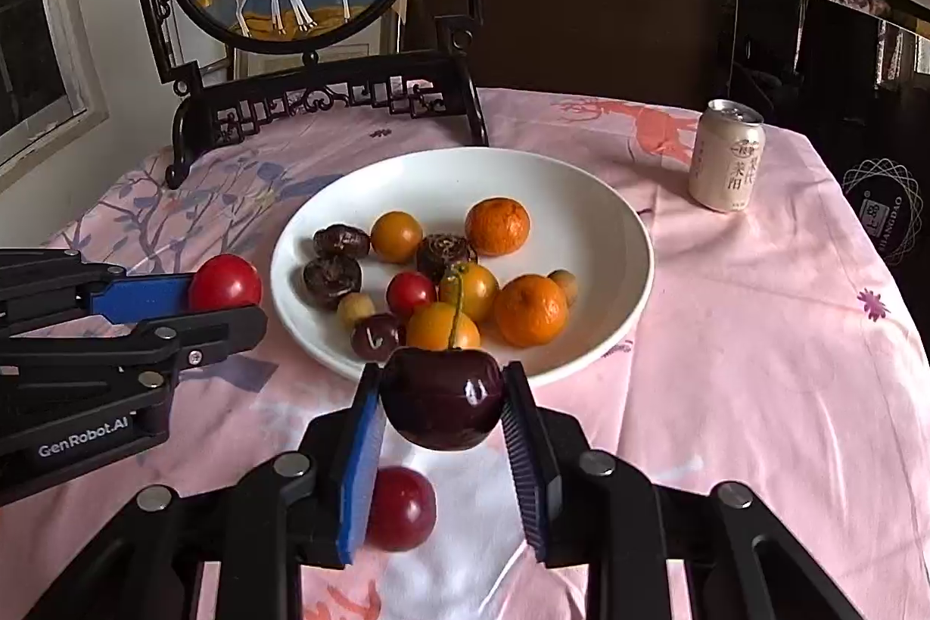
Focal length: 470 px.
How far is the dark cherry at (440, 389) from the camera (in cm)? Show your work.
Actual span ≈ 2.5 cm
Edges: (439, 450), (442, 351)
Span in the image = √((442 - 439)² + (450 - 351)²) = 99 px
Distance from the camera = focal length × actual span / span in the image = 470 × 2.5 / 99 = 11.9 cm
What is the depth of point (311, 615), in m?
0.157
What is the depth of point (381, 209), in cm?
38.4
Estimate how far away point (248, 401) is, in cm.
25.2
